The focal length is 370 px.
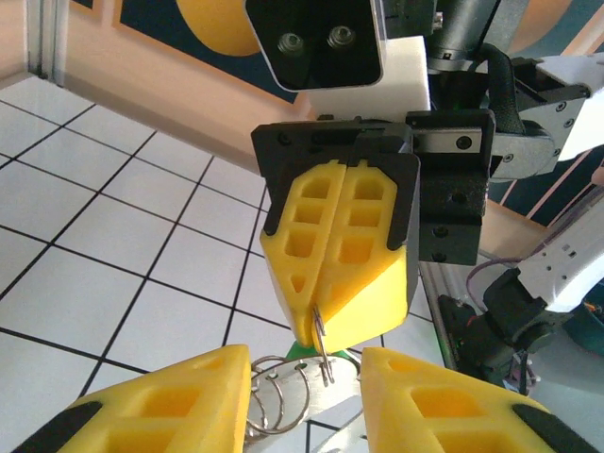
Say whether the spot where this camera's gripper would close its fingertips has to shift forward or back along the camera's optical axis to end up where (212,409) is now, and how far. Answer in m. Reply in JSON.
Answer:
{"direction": "back", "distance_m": 0.030}

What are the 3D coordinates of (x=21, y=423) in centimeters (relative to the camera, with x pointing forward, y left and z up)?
(26.7, 20.2, -14.1)

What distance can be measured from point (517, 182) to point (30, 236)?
2.593 feet

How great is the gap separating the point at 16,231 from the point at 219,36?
0.42 metres

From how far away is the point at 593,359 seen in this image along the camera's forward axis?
2.261 feet

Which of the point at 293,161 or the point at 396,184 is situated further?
the point at 293,161

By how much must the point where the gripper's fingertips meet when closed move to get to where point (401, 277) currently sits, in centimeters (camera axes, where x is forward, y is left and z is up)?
(2.3, -3.0, 1.9)

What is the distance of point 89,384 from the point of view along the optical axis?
304 mm

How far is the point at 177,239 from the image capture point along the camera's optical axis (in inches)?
18.23

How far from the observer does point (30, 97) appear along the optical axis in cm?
53.5

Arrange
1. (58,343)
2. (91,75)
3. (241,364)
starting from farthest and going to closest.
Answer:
1. (91,75)
2. (58,343)
3. (241,364)

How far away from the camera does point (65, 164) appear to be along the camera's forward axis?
1.541 ft

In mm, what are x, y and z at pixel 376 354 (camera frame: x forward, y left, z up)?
(84, -17, -28)

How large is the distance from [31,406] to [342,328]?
0.29 metres

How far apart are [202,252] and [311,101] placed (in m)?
0.34

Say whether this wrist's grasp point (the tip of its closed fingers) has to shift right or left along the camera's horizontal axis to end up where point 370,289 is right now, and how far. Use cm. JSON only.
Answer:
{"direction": "right", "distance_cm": 2.0}

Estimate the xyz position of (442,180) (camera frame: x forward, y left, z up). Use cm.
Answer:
(15.7, -6.0, 2.0)

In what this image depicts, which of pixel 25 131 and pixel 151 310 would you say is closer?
pixel 151 310

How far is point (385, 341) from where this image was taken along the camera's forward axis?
1.609ft

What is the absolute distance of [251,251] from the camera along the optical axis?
505mm

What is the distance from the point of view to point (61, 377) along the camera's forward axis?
0.30 m

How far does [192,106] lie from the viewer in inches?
26.39

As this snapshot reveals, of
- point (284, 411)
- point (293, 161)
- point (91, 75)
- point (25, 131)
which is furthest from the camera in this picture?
point (91, 75)

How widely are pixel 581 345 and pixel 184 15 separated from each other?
912 millimetres

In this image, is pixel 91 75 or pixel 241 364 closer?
pixel 241 364

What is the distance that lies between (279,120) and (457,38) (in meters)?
0.52

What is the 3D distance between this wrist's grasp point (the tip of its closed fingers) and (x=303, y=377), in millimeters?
24
